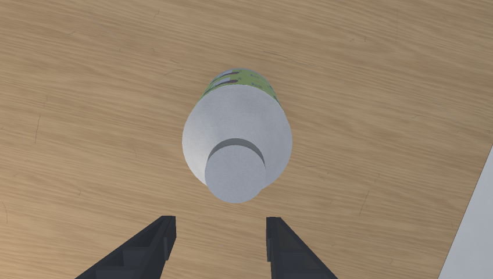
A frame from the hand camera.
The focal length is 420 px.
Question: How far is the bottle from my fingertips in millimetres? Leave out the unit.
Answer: 99

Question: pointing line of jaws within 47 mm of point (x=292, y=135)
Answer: Nope

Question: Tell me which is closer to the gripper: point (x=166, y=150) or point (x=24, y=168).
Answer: point (x=166, y=150)

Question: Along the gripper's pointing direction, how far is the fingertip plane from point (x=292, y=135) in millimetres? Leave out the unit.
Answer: 257

